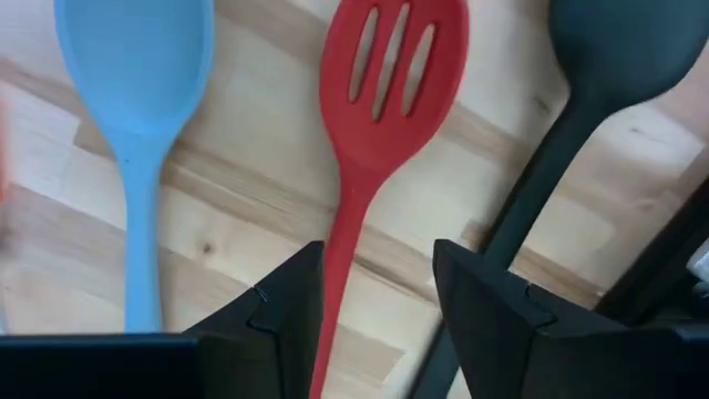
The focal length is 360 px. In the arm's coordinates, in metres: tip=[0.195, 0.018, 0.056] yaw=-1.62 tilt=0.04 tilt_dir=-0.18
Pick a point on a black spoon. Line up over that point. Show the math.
Black spoon: pixel (604, 78)
Spot straight below the gripper: (375, 193)
Offset right in the picture: about 0.092 m
Offset up in the picture: about 0.053 m
Picture right, in the arm's axes = (cos(yaw), sin(yaw)) = (cos(-1.62), sin(-1.62)) = (-0.049, -0.999)
Picture up, in the arm's axes = (-sin(yaw), cos(yaw)) = (0.999, -0.049)
Move = offset right * picture right + offset up * picture up = 0.092 * (-0.049, -0.999) + 0.053 * (0.999, -0.049) = (0.048, -0.095) m
New position = tip + move = (0.195, 0.018) + (0.048, -0.095) = (0.243, -0.077) m
Distance to move = sqrt(0.048^2 + (-0.095)^2) = 0.106 m
Lined up before the move (within 0.02 m)? 0.106 >= 0.02, so no
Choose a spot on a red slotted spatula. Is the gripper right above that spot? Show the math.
Red slotted spatula: pixel (382, 101)
Spot straight below the gripper: (375, 193)
Offset right in the picture: about 0.003 m
Offset up in the picture: about 0.041 m
Picture right, in the arm's axes = (cos(yaw), sin(yaw)) = (cos(-1.62), sin(-1.62)) = (-0.049, -0.999)
Picture up, in the arm's axes = (-sin(yaw), cos(yaw)) = (0.999, -0.049)
Move = offset right * picture right + offset up * picture up = 0.003 * (-0.049, -0.999) + 0.041 * (0.999, -0.049) = (0.041, -0.005) m
New position = tip + move = (0.195, 0.018) + (0.041, -0.005) = (0.236, 0.013) m
Distance to move = sqrt(0.041^2 + (-0.005)^2) = 0.041 m
Lined up (within 0.02 m)? 0.041 >= 0.02, so no
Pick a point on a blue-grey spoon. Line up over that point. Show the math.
Blue-grey spoon: pixel (134, 123)
Spot straight below the gripper: (375, 193)
Offset right in the picture: about -0.099 m
Offset up in the picture: about 0.034 m
Picture right, in the arm's axes = (cos(yaw), sin(yaw)) = (cos(-1.62), sin(-1.62)) = (-0.049, -0.999)
Picture up, in the arm's axes = (-sin(yaw), cos(yaw)) = (0.999, -0.049)
Move = offset right * picture right + offset up * picture up = -0.099 * (-0.049, -0.999) + 0.034 * (0.999, -0.049) = (0.039, 0.097) m
New position = tip + move = (0.195, 0.018) + (0.039, 0.097) = (0.234, 0.115) m
Distance to move = sqrt(0.039^2 + 0.097^2) = 0.105 m
Lined up before the move (within 0.02 m)? 0.105 >= 0.02, so no
